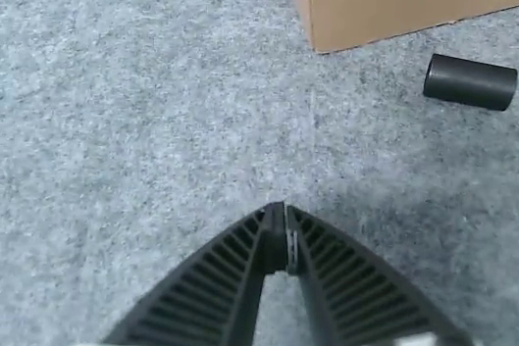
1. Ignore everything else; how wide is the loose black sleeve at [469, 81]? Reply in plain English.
My estimate is 0.017 meters.
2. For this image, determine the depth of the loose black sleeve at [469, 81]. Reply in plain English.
I'd estimate 0.179 meters.
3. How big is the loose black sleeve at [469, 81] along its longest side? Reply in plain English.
Best guess, 0.035 meters.
